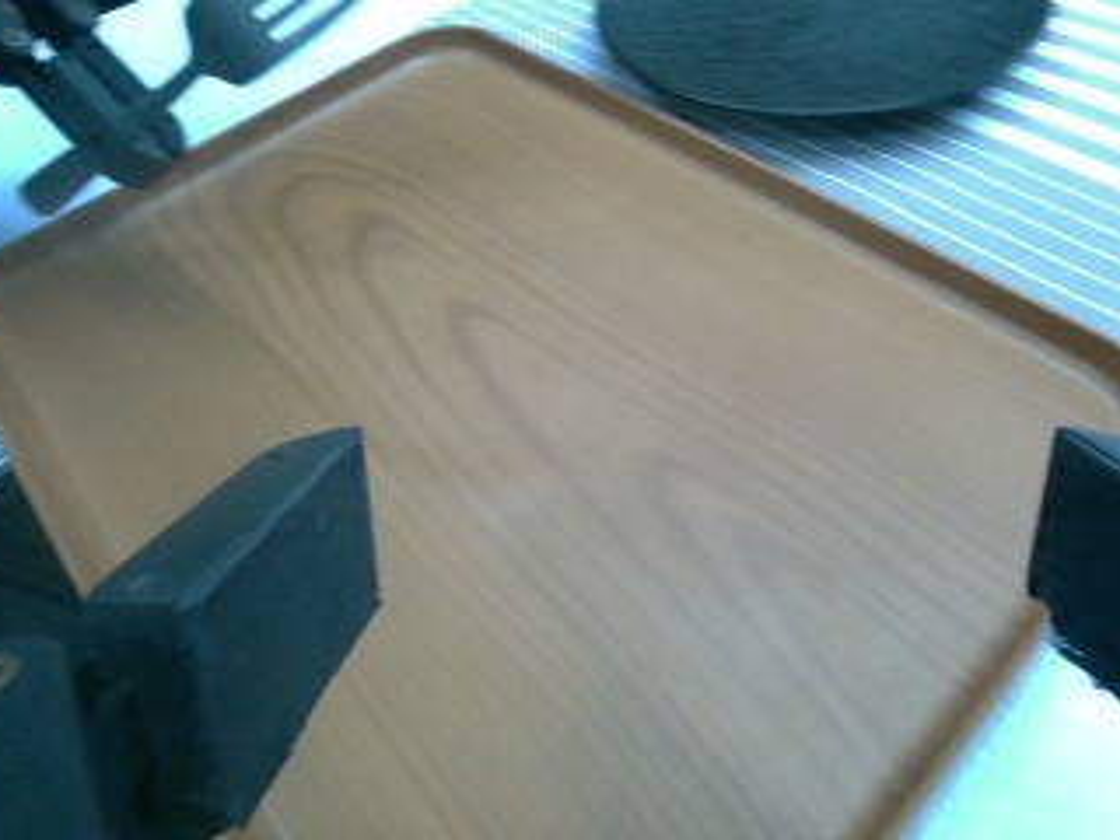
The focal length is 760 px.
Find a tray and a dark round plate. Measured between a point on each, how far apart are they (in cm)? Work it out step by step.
Tray: pixel (708, 407), depth ≈ 24.1 cm
Dark round plate: pixel (775, 57), depth ≈ 35.1 cm
Gap across the image ≈ 16.9 cm
Depth gap = 35.1 - 24.1 = 11.0 cm
Total distance = √(gap across the image² + depth gap²) = √(16.9² + 11.0²) = 20.2 cm
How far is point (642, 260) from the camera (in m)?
0.283
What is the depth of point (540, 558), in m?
0.215
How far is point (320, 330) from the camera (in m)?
0.278
